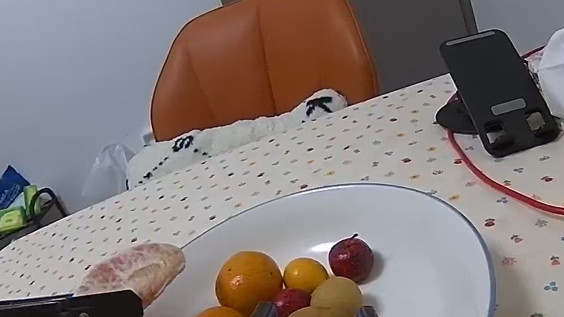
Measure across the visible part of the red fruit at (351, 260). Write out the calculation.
Actual size ~ 2.5 cm
Endpoints: (335, 244), (367, 276)
Size in pixels = sqrt((367 - 335)**2 + (276 - 244)**2) = 45 px
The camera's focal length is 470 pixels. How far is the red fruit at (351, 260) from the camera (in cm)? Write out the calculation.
Depth = focal length * actual size / size in pixels = 470 * 2.5 / 45 = 26.1 cm
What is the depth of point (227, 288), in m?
0.247
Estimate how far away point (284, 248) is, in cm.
29.3
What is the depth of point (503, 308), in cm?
21.4
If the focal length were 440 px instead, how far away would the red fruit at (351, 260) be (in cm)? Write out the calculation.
Depth = focal length * actual size / size in pixels = 440 * 2.5 / 45 = 24.4 cm
